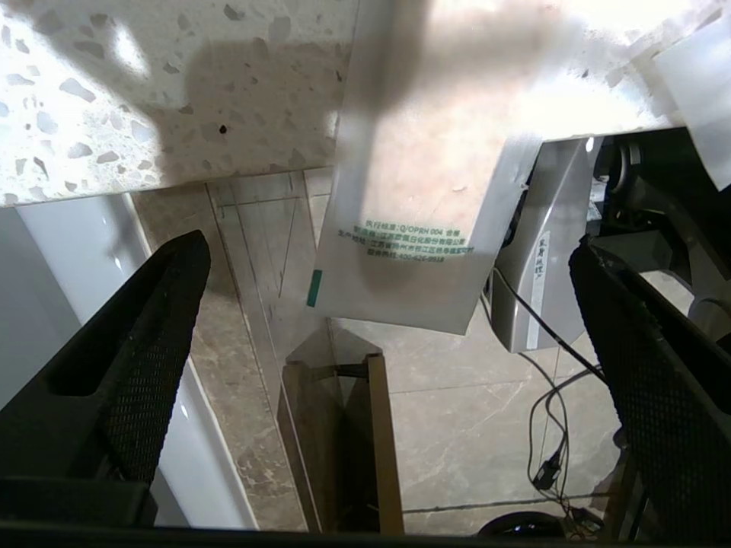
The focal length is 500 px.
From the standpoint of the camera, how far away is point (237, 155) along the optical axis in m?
0.094

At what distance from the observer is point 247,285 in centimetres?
44.7

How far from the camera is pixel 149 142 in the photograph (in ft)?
0.302

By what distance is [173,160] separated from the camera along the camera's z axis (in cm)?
9.4

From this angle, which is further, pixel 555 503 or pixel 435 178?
pixel 555 503

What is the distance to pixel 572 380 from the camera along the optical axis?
1.241 metres

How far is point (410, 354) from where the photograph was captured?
1161 mm

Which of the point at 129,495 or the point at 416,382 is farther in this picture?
the point at 416,382

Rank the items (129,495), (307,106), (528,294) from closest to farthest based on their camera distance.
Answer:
(129,495) → (307,106) → (528,294)

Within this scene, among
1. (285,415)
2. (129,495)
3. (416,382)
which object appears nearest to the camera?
(129,495)

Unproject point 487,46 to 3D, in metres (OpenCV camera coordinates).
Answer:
(0.021, -0.039, 0.086)

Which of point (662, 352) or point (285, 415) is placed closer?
point (662, 352)

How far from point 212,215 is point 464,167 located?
0.313 meters

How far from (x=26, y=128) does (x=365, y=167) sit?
0.206ft

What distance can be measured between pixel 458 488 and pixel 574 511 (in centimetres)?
37.8

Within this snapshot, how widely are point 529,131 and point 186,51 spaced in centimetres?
6.3

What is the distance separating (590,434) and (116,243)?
135.4 cm

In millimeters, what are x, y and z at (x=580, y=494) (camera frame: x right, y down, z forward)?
(644, 665, 1501)

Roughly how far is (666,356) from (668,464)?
0.021 meters

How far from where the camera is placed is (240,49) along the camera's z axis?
0.084 meters

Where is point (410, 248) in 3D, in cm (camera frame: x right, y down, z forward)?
(0.9, -0.5, 10.2)

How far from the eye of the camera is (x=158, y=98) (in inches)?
3.46

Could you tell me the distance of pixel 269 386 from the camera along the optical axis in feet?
1.638
